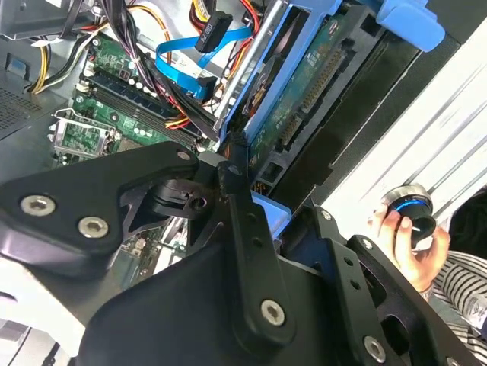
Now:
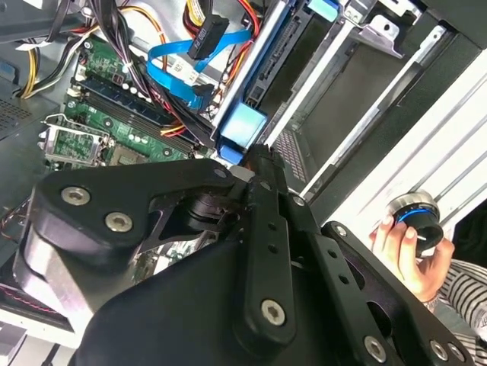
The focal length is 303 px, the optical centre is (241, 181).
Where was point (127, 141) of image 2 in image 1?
[132, 134]
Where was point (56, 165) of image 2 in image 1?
[64, 158]
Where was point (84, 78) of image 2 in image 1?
[93, 73]
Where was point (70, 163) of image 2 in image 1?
[77, 156]
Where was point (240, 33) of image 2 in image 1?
[241, 30]
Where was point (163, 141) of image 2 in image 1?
[167, 134]
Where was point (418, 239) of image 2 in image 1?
[412, 230]
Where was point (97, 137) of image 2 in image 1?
[104, 131]
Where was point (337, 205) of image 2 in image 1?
[331, 190]
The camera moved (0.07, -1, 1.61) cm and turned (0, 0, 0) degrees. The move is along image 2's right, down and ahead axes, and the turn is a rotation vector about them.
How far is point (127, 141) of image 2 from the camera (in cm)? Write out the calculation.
Same point in image 1: (132, 134)
Lens distortion: small
Without the rotation = (132, 134) rotated by (0, 0, 0) degrees = (132, 134)
Parallax in y = 134 - 141 = -7 px, too small to triangulate
Estimated depth: about 36.4 cm
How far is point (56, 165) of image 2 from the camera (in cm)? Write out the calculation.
Same point in image 1: (64, 158)
Lens distortion: small
Without the rotation = (64, 158) rotated by (0, 0, 0) degrees = (64, 158)
Parallax in x = 64 - 56 = 8 px, too small to triangulate
Estimated depth: about 37.5 cm
